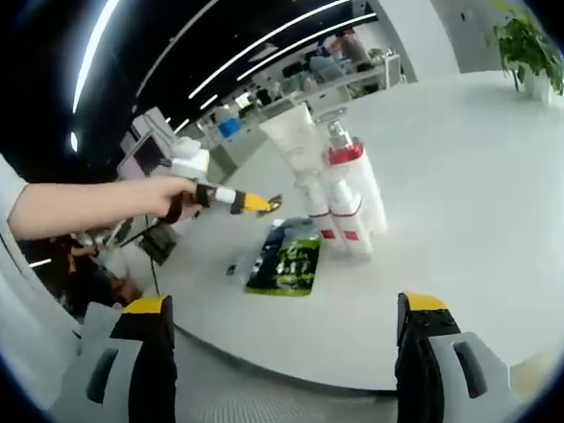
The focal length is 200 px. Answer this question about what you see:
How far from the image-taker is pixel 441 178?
24.9 cm

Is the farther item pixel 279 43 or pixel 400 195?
pixel 279 43

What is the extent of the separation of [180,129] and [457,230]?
17.536ft

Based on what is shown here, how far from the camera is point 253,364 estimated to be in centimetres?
19.3

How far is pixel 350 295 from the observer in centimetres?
20.8

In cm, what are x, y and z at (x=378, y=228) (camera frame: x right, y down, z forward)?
(12.4, 2.3, 24.2)

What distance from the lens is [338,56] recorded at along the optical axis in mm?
3069

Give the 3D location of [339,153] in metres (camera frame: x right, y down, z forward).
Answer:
(0.059, -0.060, 0.199)

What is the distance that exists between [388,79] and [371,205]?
1736mm

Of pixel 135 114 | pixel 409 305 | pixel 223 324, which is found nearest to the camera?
pixel 409 305

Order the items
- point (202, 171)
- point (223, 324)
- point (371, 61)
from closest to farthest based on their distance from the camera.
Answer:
point (223, 324) → point (202, 171) → point (371, 61)

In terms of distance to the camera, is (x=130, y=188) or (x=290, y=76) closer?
(x=130, y=188)

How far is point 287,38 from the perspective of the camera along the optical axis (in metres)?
3.502

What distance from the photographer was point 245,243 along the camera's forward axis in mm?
410

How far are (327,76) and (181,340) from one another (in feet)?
14.457

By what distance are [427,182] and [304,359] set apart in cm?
30.5

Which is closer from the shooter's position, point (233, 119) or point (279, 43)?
point (233, 119)

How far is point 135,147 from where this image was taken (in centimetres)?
64.4

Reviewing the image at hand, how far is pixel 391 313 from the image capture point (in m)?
0.165

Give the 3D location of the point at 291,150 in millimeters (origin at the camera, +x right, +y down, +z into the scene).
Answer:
(11, -71, 226)

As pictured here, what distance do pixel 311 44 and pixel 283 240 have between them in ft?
17.394

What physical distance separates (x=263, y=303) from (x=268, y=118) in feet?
7.017

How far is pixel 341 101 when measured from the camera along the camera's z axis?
6.999ft
